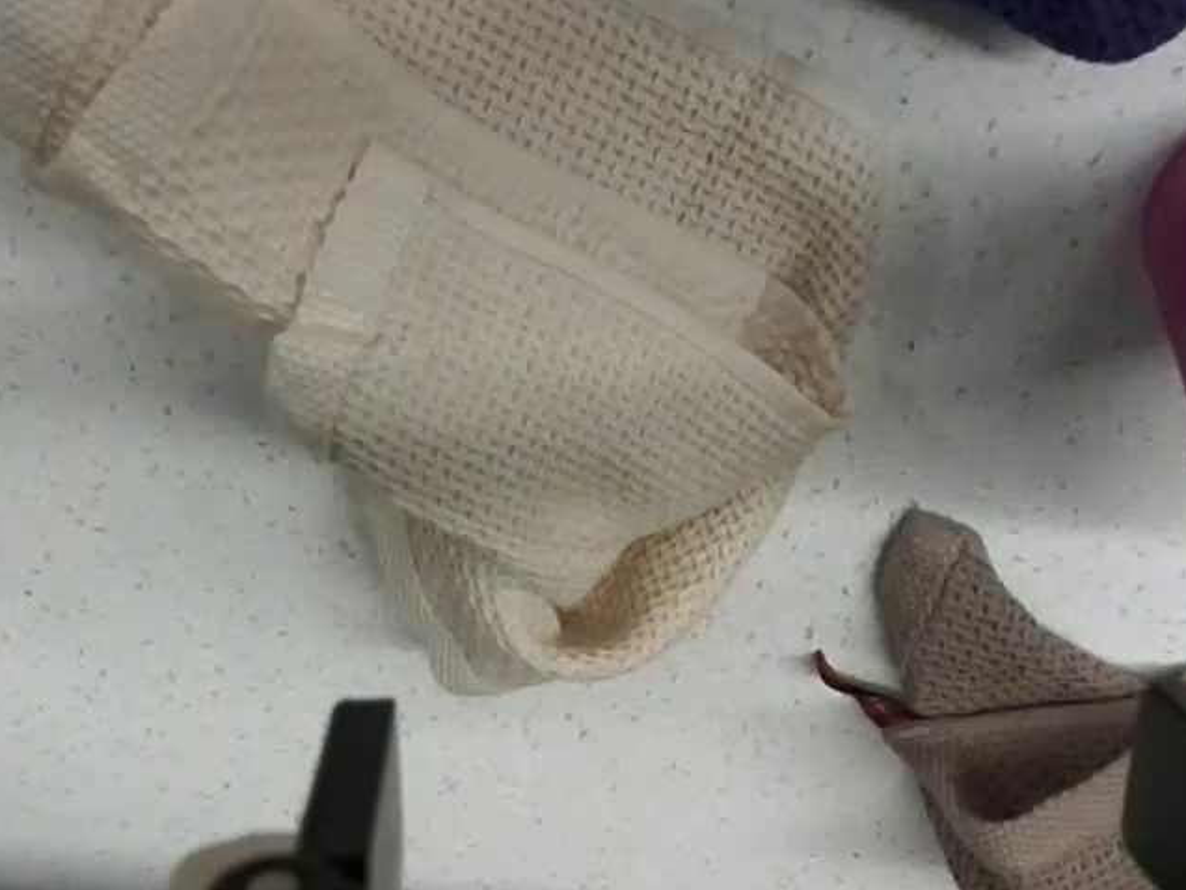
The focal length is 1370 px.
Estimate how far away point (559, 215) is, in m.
0.329
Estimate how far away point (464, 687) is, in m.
0.386
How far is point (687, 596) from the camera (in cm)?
38.6
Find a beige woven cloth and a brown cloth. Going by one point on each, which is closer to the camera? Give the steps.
Beige woven cloth: at (485, 177), depth ~ 32.3 cm
Brown cloth: at (1013, 736), depth ~ 41.1 cm
Compare the depths: 32.3 < 41.1
Answer: beige woven cloth
